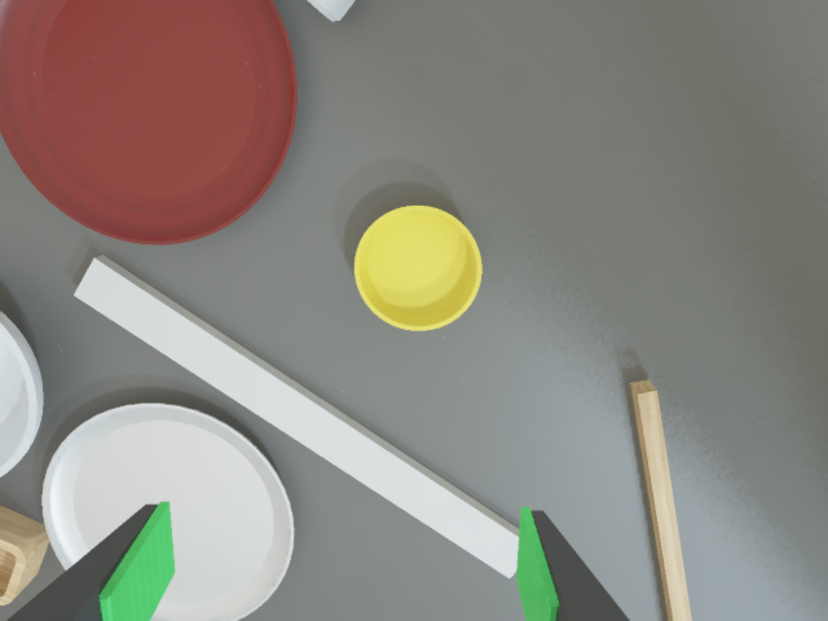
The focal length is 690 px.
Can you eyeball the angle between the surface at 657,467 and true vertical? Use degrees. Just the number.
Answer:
90
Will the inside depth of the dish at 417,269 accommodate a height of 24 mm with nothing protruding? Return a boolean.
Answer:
false
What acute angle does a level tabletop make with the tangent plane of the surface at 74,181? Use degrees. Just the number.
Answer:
21
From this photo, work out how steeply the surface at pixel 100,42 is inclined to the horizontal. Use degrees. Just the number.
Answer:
0
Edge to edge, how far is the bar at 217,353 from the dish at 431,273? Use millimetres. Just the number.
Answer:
58
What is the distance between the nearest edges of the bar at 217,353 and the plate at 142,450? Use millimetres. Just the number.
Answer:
13
